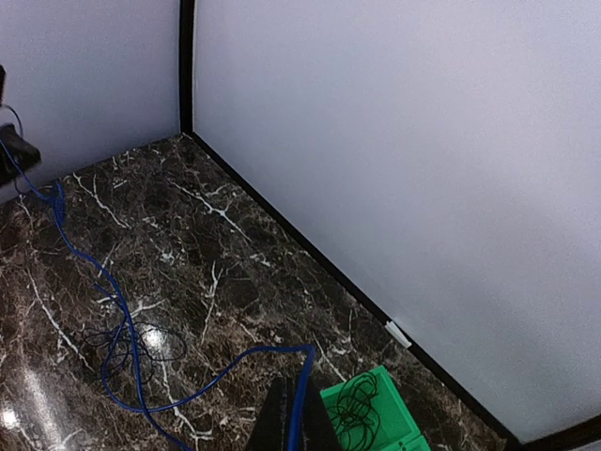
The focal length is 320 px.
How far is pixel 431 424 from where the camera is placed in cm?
43.2

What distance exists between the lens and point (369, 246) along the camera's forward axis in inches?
22.21

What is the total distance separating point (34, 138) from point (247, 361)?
73.7 centimetres

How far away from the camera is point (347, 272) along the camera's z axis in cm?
63.9

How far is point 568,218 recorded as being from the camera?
0.28 meters

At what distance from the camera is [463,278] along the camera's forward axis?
43.3 centimetres

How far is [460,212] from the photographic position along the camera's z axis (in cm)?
40.2

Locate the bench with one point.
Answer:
(11,413)

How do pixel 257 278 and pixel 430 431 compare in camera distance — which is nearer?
pixel 430 431

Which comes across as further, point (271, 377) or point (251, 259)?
point (251, 259)

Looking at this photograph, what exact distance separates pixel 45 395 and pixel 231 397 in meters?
0.31

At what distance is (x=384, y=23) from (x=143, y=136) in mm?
750

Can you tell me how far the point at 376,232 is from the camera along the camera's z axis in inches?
21.21

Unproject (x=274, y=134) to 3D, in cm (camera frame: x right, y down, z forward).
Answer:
(-3.4, -18.7, 64.3)

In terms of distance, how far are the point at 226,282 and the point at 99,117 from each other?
0.57 metres

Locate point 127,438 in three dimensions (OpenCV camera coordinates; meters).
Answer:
(-0.236, 0.304, 0.352)

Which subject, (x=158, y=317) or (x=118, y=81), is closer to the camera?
(x=158, y=317)

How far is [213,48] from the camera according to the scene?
68.2 centimetres
